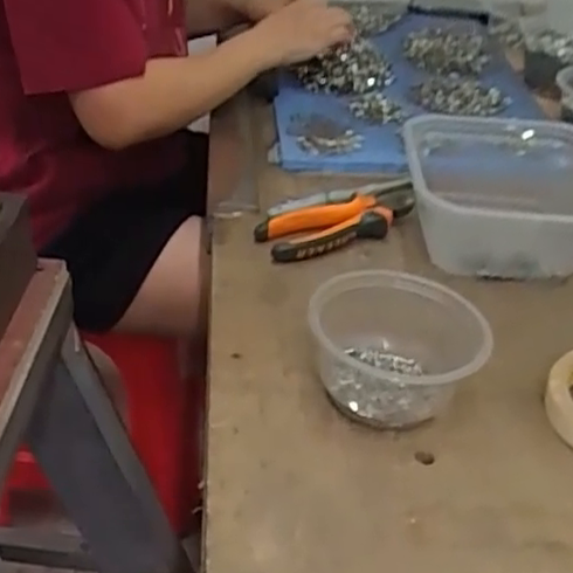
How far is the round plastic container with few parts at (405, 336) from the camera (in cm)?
52.2
